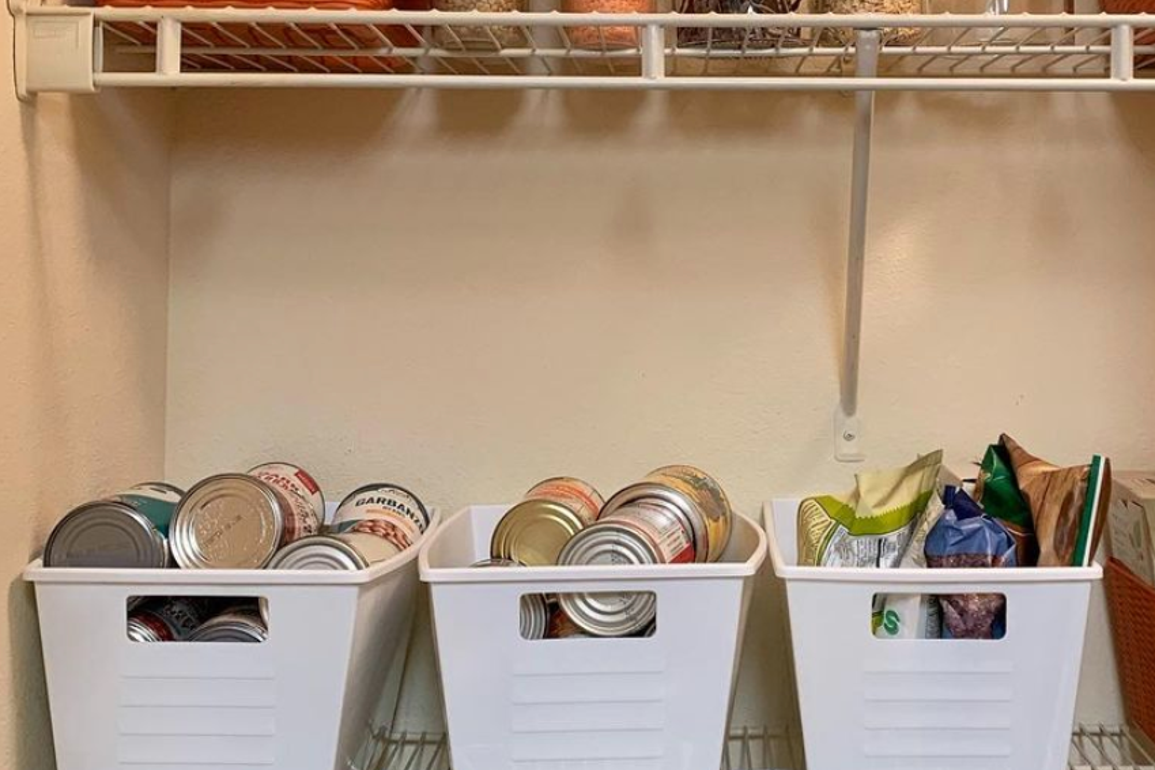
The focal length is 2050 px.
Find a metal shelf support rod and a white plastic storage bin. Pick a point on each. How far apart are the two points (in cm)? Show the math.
Metal shelf support rod: pixel (855, 252), depth ~ 158.3 cm
White plastic storage bin: pixel (218, 706), depth ~ 134.4 cm
Gap in the image plane ~ 51.7 cm
Depth gap = 158.3 - 134.4 = 23.9 cm
Straight-line distance = sqrt(gap in the image plane**2 + depth gap**2) = sqrt(51.7**2 + 23.9**2) = 57.0 cm
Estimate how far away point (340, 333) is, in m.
1.611
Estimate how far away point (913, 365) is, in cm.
163.6
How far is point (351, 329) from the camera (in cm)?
161.2
